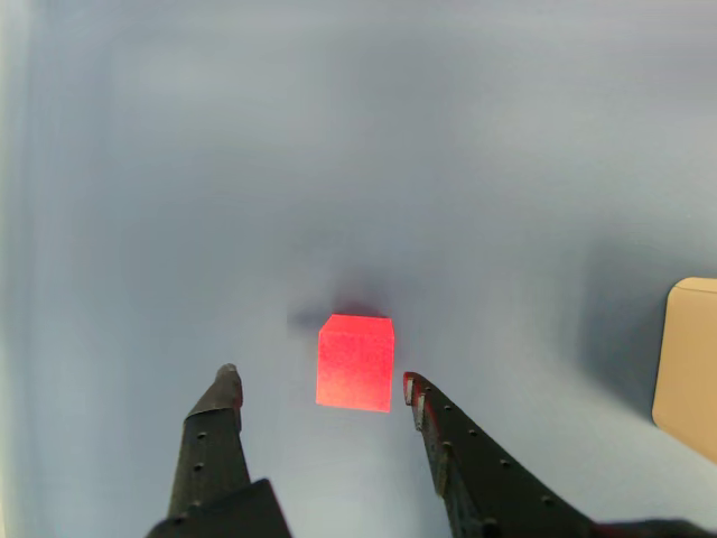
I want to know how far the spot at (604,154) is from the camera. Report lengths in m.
Looks like 0.156 metres.

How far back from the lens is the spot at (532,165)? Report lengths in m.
0.160 metres.

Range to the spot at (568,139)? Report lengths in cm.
Roughly 15.7 centimetres from the viewpoint.

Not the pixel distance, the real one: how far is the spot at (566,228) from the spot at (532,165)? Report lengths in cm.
4.2 centimetres or so.

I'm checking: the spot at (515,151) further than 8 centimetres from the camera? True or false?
True

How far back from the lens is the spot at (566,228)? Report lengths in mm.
161 millimetres from the camera.

